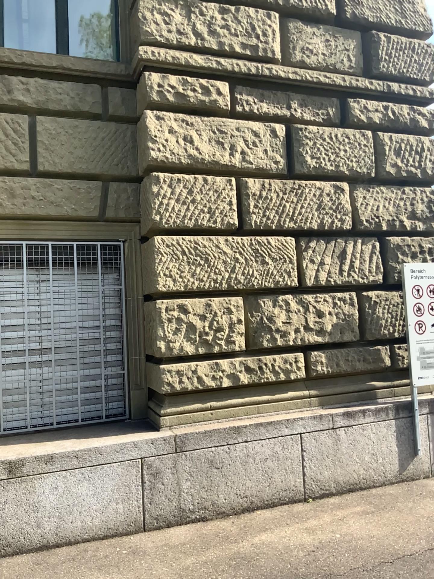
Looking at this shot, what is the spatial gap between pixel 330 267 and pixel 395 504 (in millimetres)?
1981

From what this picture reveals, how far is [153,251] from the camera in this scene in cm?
376

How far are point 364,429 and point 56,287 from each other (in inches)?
114

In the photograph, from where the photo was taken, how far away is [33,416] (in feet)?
12.8

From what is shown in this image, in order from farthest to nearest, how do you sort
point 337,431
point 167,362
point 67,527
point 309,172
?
point 309,172 > point 337,431 > point 167,362 > point 67,527

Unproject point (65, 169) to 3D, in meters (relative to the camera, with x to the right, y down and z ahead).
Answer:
(-1.23, -0.92, 3.92)

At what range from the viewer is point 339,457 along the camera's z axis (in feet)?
13.1

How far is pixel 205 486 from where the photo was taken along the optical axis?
3598mm

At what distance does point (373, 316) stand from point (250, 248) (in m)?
1.36

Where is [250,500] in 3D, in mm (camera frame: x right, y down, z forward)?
(268, 1668, 3709)

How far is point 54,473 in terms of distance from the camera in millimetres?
3236

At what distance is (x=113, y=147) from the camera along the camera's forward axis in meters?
4.09

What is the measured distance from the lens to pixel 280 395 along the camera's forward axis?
13.2 feet

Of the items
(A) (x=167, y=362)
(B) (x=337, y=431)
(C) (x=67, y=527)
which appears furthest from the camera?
(B) (x=337, y=431)

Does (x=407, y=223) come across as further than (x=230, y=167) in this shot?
Yes

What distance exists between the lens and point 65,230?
3955mm

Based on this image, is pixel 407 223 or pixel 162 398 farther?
pixel 407 223

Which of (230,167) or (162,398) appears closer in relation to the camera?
(162,398)

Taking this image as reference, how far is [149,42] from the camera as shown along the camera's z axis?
391 centimetres

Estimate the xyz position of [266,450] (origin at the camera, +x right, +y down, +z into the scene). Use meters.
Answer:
(0.40, 1.31, 3.79)

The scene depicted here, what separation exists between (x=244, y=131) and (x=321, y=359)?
2.09 m

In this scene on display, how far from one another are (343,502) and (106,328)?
2411 millimetres

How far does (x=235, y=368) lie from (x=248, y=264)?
2.83ft
